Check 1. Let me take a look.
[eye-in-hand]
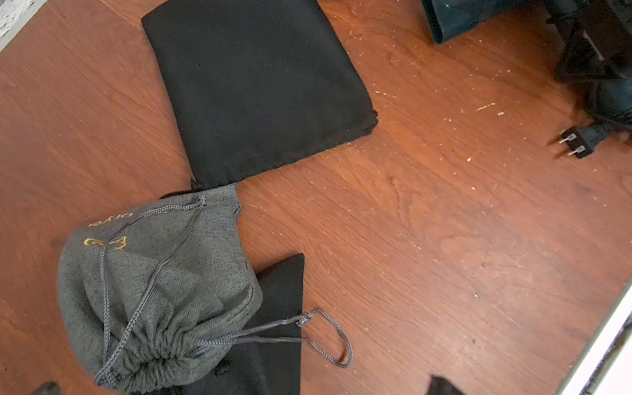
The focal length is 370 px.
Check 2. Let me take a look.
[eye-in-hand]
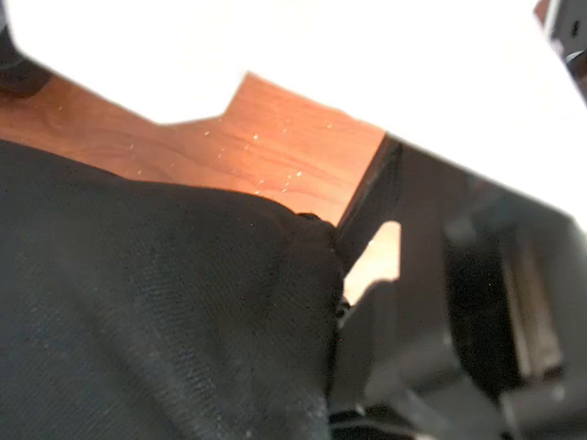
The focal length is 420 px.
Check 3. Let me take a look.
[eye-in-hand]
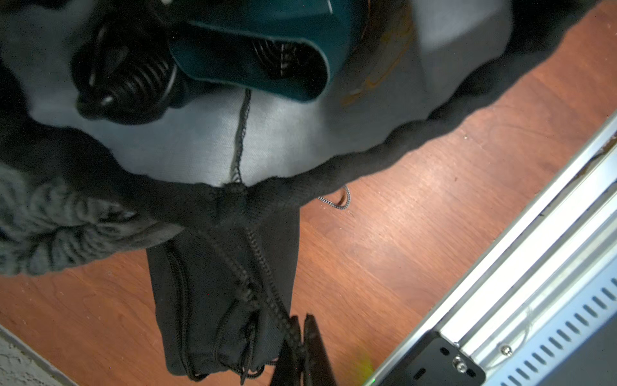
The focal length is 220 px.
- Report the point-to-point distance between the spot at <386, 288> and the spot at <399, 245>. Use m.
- 0.046m
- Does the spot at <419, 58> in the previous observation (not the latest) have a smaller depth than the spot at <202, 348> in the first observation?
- Yes
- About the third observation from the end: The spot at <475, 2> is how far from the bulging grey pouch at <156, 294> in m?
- 0.385m
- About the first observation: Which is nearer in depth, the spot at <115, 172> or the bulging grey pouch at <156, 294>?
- The bulging grey pouch at <156, 294>
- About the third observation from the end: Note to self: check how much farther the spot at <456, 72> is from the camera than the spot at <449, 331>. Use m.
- 0.057m
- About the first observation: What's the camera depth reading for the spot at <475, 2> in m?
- 0.388m
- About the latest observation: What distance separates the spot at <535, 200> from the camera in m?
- 0.212m
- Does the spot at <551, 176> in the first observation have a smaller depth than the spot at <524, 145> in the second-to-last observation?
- No
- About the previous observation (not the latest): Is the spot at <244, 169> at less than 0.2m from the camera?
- No
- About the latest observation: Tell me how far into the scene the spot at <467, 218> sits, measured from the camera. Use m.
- 0.219m
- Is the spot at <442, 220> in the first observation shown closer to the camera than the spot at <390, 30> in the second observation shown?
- No
